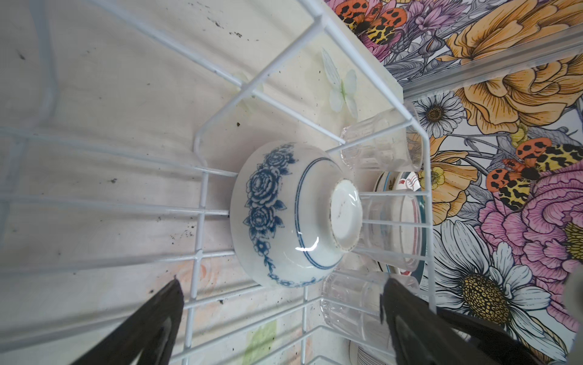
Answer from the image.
distance camera to the blue-and-white floral bowl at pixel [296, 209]	12.1 cm
the blue-and-white floral bowl left/right from fingers	right 0.9 cm
Camera frame vertical offset sign from the gripper's centerline for the blue-and-white floral bowl	up
